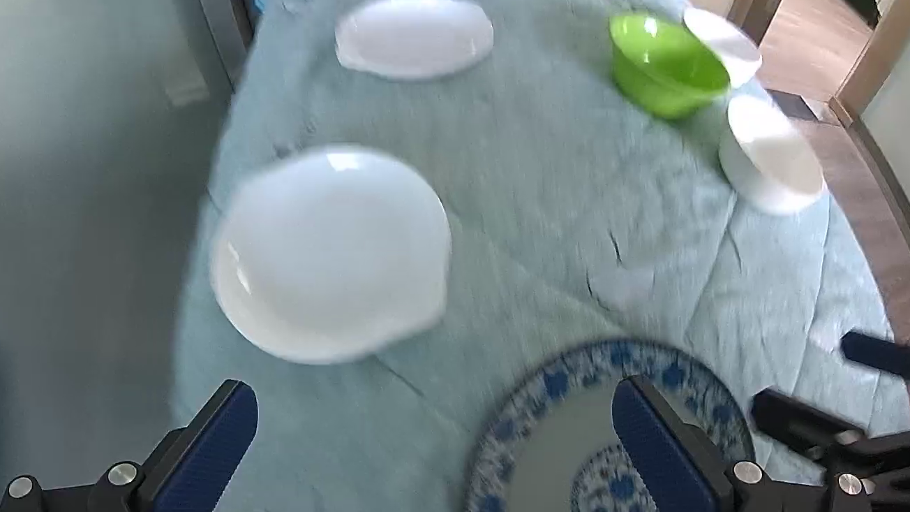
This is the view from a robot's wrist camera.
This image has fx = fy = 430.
Q1. Which vertical line of a 3x3 composition grid lies closer to the white bowl at (732, 45): left or right?
A1. Right.

Q2. Which border of the frame, right or left, lies furthest from the white bowl at (732, 45)?
A2. Left.

